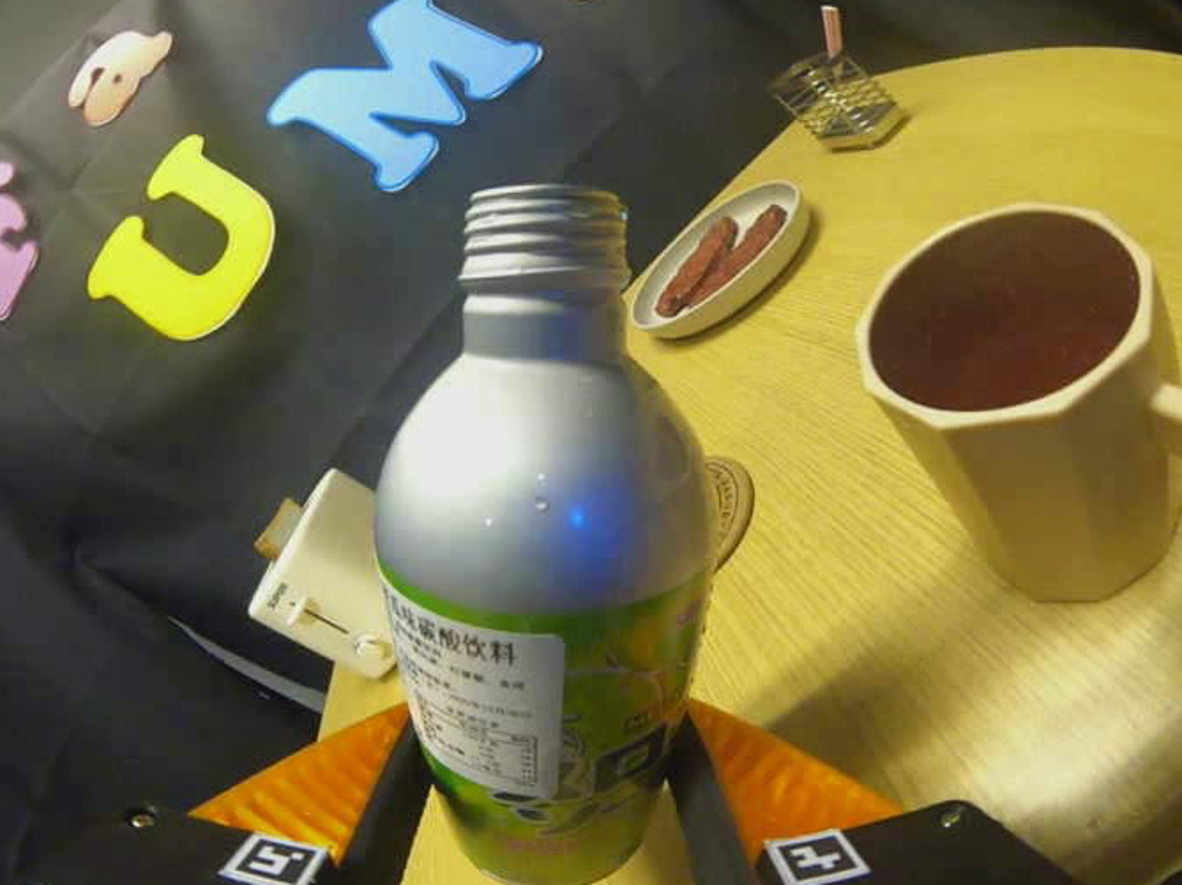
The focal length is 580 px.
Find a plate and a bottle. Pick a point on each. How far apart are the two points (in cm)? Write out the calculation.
Plate: at (774, 191), depth ≈ 47.6 cm
Bottle: at (546, 562), depth ≈ 8.2 cm
Offset across the image ≈ 40.7 cm
Depth offset = 47.6 - 8.2 = 39.4 cm
Straight-line distance = √(offset across the image² + depth offset²) = √(40.7² + 39.4²) = 56.6 cm
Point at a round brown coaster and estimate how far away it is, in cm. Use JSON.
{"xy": [735, 488], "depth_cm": 33.3}
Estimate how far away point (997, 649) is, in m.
0.16
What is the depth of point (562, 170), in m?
0.67
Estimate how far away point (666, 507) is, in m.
0.09
